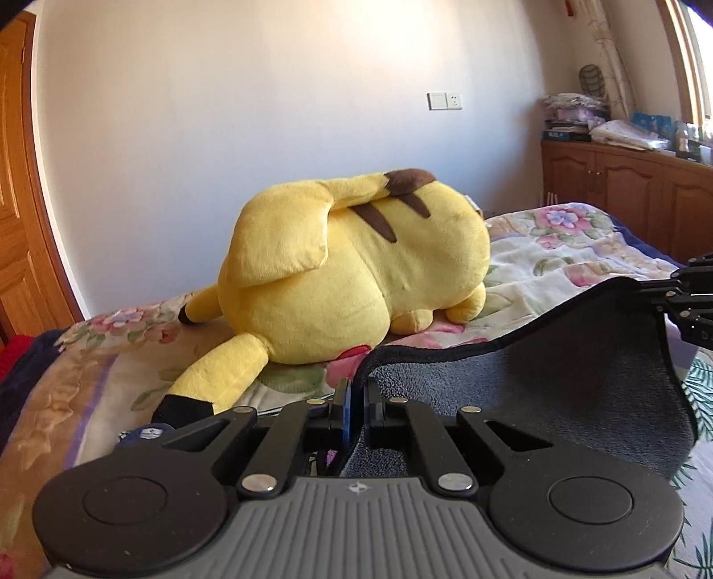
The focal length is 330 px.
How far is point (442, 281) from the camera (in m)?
0.423
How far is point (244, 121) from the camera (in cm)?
111.0
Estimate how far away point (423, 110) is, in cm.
124.8
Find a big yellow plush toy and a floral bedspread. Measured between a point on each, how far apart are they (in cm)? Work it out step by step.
Big yellow plush toy: at (335, 264), depth ≈ 37.8 cm
Floral bedspread: at (117, 362), depth ≈ 41.8 cm
Offset across the image ≈ 38.0 cm
Depth offset = 41.8 - 37.8 = 4.0 cm
Straight-line distance = √(offset across the image² + depth offset²) = √(38.0² + 4.0²) = 38.2 cm
